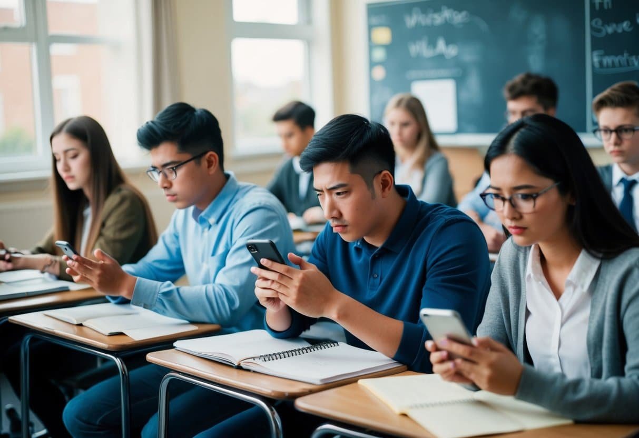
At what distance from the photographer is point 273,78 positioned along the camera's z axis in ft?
20.5

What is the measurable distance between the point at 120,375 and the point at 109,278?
311mm

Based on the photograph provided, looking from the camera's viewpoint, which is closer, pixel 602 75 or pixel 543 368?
pixel 543 368

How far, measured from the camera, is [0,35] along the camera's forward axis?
14.8 ft

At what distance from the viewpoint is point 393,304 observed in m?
1.98

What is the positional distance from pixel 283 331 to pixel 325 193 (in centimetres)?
42

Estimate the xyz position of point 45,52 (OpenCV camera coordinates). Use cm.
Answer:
(-174, -106, 469)

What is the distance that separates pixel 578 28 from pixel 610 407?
13.5 feet

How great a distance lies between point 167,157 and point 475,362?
1.54 m

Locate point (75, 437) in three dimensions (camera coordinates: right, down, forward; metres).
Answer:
(-0.79, 0.71, 2.39)

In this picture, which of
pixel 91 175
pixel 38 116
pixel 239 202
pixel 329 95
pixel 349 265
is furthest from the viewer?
pixel 329 95

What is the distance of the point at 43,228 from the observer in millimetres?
4555

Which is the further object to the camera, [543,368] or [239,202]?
[239,202]

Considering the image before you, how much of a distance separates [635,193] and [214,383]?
2224 mm

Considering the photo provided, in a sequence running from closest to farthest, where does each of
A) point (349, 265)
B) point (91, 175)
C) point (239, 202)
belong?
point (349, 265) < point (239, 202) < point (91, 175)

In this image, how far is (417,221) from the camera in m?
2.01

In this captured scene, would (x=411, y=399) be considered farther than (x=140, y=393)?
No

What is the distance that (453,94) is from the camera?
18.5 ft

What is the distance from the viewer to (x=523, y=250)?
1720 millimetres

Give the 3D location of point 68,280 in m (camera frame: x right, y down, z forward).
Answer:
(-1.06, 0.26, 3.11)

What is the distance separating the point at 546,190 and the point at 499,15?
13.5 ft

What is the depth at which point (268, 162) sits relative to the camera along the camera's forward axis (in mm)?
5961

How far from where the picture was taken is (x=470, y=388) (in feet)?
5.14
